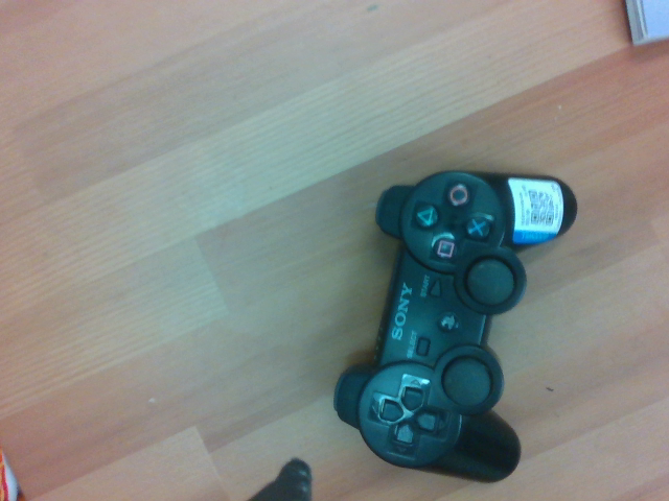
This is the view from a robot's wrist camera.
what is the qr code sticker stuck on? a grip of the black controller
Please report the distance between the lens and the gamepad located at (445, 329). Answer in centimeters. Return JSON. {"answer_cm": 25.7}
Find the distance between the point at (79, 410) and the camera. Answer in centimeters. Return JSON. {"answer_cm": 30.0}
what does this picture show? a black sony game controller with a qr code sticker on one grip, lying on a light wood-look surface.
Distance of the point at (147, 328) from the lens? Answer in centimeters. Return JSON. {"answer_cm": 30.0}
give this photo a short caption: black game controller on a wood-look surface
